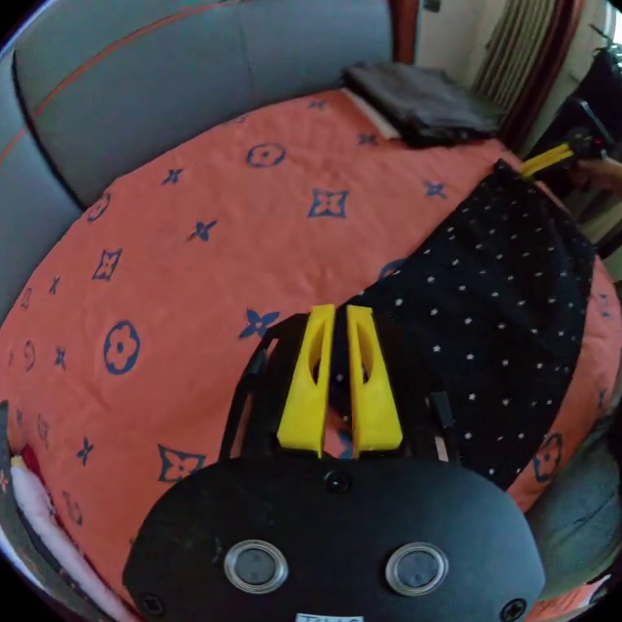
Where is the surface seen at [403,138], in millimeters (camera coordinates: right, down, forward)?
(173, -333, 342)

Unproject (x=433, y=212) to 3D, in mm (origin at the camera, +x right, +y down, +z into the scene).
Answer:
(184, -149, 296)

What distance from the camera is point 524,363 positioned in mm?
174

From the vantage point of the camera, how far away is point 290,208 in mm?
303

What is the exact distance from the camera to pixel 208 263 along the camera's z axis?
0.915 feet

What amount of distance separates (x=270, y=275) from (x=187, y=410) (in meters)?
0.18

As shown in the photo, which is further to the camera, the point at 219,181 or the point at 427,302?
the point at 219,181

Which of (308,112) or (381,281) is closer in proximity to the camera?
(381,281)

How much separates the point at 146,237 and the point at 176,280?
0.11 meters

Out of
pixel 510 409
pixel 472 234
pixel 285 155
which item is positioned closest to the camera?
pixel 510 409

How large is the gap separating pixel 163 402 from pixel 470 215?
18.81 inches

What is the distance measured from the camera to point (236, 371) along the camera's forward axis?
0.764 ft

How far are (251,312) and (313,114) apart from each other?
442 mm

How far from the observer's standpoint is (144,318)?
0.26 meters

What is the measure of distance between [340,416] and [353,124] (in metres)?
0.51

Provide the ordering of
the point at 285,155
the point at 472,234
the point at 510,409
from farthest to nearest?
the point at 285,155 > the point at 472,234 > the point at 510,409

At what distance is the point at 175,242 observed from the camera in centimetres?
29.2

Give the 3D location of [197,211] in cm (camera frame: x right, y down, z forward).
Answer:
(-17.6, -14.9, 30.8)

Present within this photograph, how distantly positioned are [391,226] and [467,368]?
0.21m

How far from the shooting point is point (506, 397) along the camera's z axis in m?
0.17

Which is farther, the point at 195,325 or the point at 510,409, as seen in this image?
the point at 195,325

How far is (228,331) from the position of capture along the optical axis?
0.818ft

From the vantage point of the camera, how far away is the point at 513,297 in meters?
0.21
